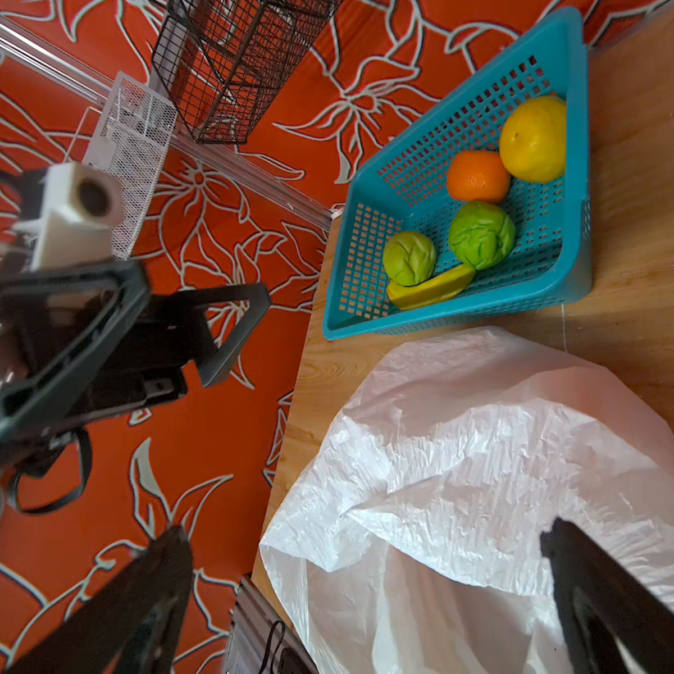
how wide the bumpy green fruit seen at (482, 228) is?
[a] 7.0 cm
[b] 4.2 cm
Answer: a
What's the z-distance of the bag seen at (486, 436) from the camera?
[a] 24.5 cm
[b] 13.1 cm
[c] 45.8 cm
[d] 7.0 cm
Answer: a
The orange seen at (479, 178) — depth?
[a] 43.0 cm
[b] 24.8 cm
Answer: a
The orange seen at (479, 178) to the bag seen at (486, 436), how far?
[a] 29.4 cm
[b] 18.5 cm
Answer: a
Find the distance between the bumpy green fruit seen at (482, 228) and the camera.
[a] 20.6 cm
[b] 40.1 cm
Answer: b
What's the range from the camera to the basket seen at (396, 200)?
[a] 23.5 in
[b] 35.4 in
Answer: a
